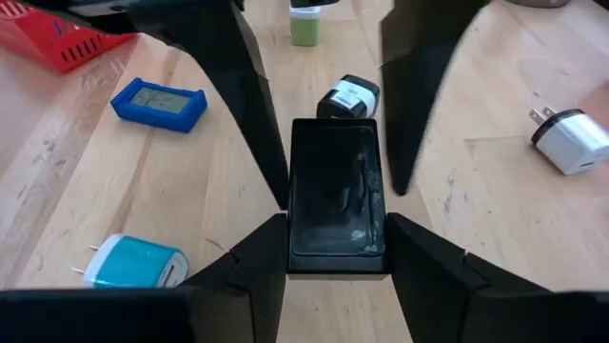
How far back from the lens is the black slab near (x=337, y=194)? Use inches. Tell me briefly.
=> Looks like 4.3 inches.
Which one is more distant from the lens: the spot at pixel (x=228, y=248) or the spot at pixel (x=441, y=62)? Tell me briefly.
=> That would be the spot at pixel (x=228, y=248).
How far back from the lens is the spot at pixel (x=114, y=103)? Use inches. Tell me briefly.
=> About 9.1 inches.
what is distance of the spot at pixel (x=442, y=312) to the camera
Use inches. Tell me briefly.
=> 2.6 inches or so.
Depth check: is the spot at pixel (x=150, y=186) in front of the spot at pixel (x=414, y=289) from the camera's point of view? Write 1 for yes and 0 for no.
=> 0
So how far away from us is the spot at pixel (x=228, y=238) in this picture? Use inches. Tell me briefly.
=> The camera is 7.2 inches from the spot at pixel (x=228, y=238).
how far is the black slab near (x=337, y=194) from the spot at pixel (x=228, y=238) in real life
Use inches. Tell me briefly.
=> Close to 3.8 inches.
